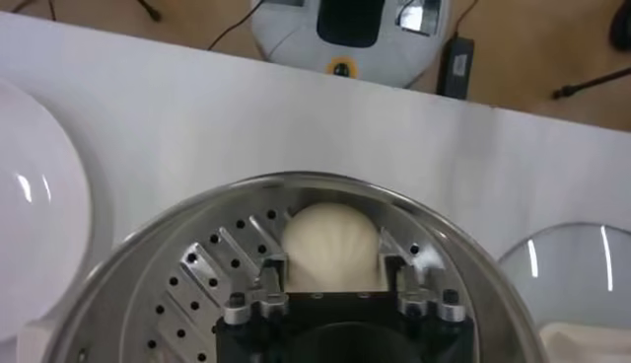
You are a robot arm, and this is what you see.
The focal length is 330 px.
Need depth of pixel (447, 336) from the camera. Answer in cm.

I'd say 13.5 centimetres.

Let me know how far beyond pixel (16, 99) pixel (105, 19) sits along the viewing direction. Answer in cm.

Pixel (105, 19) is farther by 65.9 centimetres.

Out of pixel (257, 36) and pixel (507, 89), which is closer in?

Should be pixel (257, 36).

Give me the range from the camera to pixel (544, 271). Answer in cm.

The camera is 40.7 centimetres from pixel (544, 271).

